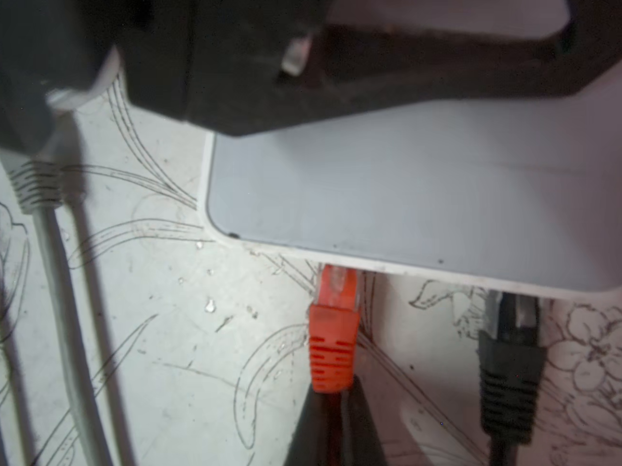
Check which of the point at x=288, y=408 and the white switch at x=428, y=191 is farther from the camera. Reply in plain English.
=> Between the point at x=288, y=408 and the white switch at x=428, y=191, the one lying at greater depth is the point at x=288, y=408.
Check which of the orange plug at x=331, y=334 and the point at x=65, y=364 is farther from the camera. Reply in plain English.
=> Between the orange plug at x=331, y=334 and the point at x=65, y=364, the one lying at greater depth is the point at x=65, y=364.
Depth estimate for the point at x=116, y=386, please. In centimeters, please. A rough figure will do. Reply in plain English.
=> The depth of the point at x=116, y=386 is 12 centimeters.
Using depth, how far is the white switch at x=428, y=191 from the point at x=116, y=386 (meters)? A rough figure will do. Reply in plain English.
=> The distance from the white switch at x=428, y=191 to the point at x=116, y=386 is 0.12 meters.
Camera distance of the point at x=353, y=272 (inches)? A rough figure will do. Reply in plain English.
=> The depth of the point at x=353, y=272 is 3 inches.
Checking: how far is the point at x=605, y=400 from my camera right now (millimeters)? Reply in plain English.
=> The distance from the camera to the point at x=605, y=400 is 84 millimeters.
